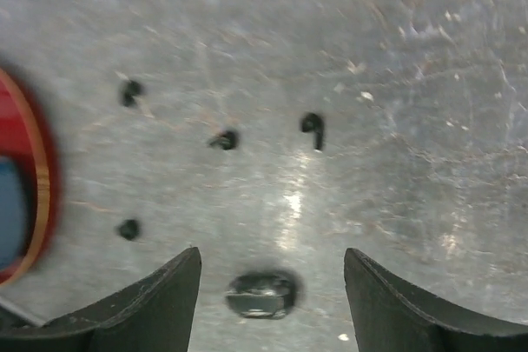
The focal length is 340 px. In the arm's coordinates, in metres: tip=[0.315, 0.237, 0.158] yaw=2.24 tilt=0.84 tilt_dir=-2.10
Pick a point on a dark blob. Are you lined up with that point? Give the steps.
Dark blob: pixel (311, 122)
Where the gripper would land if lowered straight down: (338, 218)
Offset right in the image ≈ -0.023 m
Offset up in the image ≈ 0.081 m
Image right, in the arm's axes = (cos(yaw), sin(yaw)) = (cos(2.24), sin(2.24)) = (-0.620, 0.784)
Image up, in the arm's axes = (-sin(yaw), cos(yaw)) = (-0.784, -0.620)
Move = offset right · image right + offset up · image up = -0.023 · (-0.620, 0.784) + 0.081 · (-0.784, -0.620) = (-0.049, -0.068) m
Goal = tip + move = (0.315, 0.237) + (-0.049, -0.068) = (0.266, 0.169) m
Length of the move = √((-0.049)² + (-0.068)²) = 0.084 m
Lined up (within 0.02 m)? 0.084 ≥ 0.02, so no
